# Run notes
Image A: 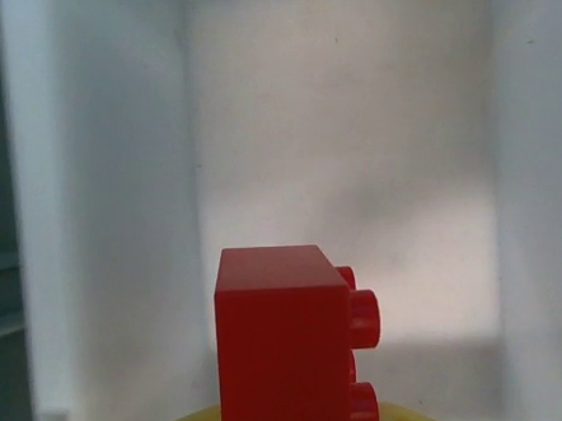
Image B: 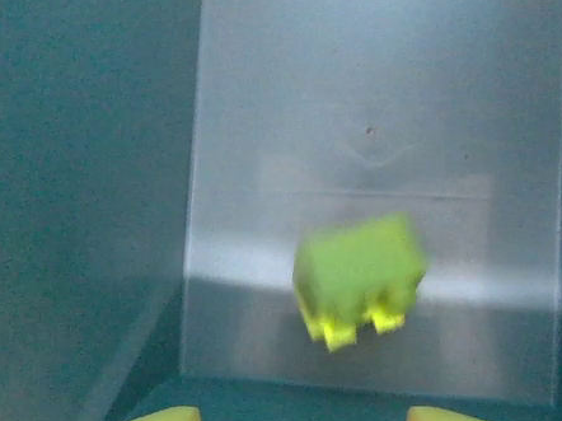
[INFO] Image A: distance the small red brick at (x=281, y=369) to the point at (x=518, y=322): 111 mm
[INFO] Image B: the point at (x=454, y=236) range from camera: 165 mm
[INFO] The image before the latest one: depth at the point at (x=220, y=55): 174 mm
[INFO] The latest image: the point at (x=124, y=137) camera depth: 135 mm
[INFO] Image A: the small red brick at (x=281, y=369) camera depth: 65 mm
